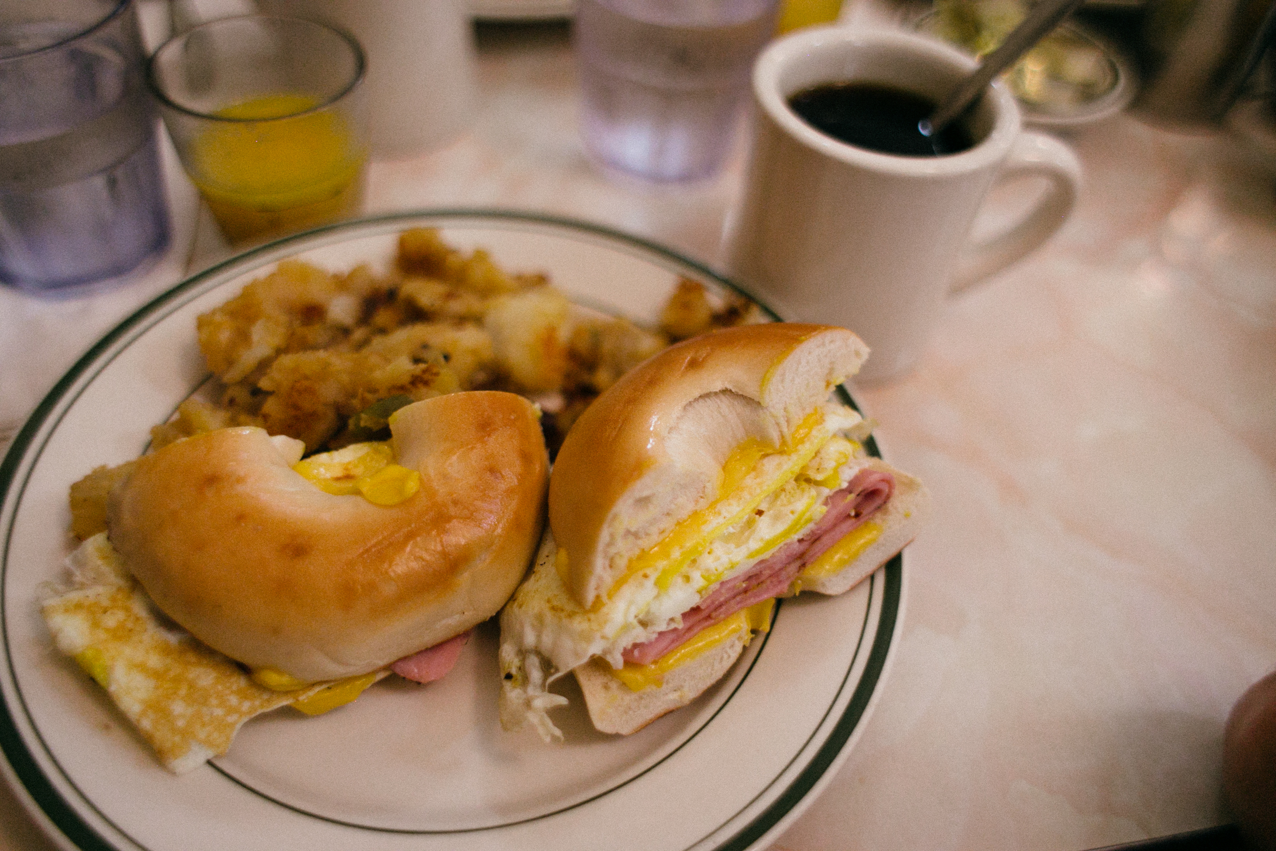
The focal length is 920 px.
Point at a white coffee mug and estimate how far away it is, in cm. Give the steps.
Location: (881, 200)
Edges: (728, 236), (1067, 147)
Span in pixels = √((1067 - 728)² + (236 - 147)²) = 350 px
Real span ≈ 10.3 cm
Distance from the camera = focal length × real span / span in pixels = 920 × 10.3 / 350 = 27.1 cm
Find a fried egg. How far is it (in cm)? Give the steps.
Location: (671, 563)
Edges: (503, 690), (863, 425)
Span in pixels = √((863 - 503)² + (690 - 425)²) = 447 px
Real span ≈ 10.6 cm
Distance from the camera = focal length × real span / span in pixels = 920 × 10.6 / 447 = 21.8 cm
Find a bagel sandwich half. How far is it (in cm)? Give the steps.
Location: (299, 568)
Edges: (65, 652), (547, 464)
Span in pixels = √((547 - 65)² + (652 - 464)²) = 517 px
Real span ≈ 11.7 cm
Distance from the camera = focal length × real span / span in pixels = 920 × 11.7 / 517 = 20.8 cm
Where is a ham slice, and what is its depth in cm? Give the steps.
Location: (775, 564)
Edges: (637, 663), (892, 480)
Span in pixels = √((892 - 637)² + (663 - 480)²) = 314 px
Real span ≈ 7.8 cm
Distance from the camera = focal length × real span / span in pixels = 920 × 7.8 / 314 = 22.9 cm
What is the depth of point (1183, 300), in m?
0.348
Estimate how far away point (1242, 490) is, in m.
0.288
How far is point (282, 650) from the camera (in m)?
0.200
